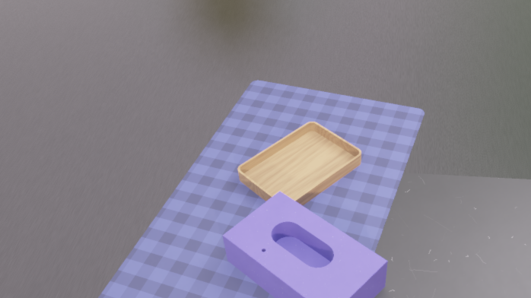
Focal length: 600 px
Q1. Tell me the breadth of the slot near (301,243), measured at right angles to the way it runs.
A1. approximately 39 mm

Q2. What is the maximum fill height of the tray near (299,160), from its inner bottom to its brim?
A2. approximately 17 mm

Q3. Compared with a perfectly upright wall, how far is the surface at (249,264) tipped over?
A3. approximately 0 deg

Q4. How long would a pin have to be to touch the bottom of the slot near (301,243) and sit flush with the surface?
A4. approximately 30 mm

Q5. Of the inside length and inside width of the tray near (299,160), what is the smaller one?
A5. approximately 106 mm

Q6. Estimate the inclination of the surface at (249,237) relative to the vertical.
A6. approximately 90 deg

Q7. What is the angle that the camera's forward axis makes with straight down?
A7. approximately 49 deg

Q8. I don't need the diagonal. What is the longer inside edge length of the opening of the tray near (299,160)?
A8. approximately 152 mm

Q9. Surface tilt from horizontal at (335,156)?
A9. approximately 0 deg

